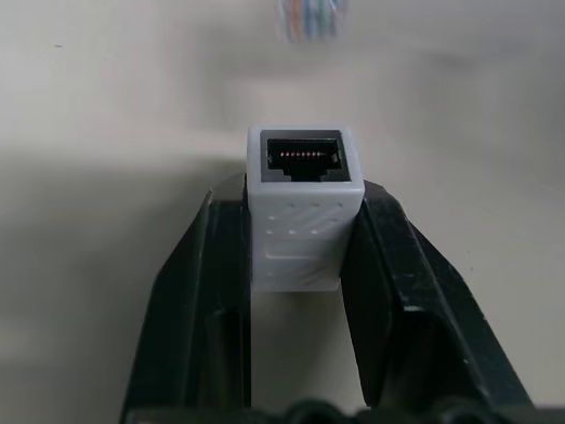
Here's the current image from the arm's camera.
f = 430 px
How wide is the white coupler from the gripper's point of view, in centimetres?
2cm
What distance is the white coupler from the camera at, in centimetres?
8cm
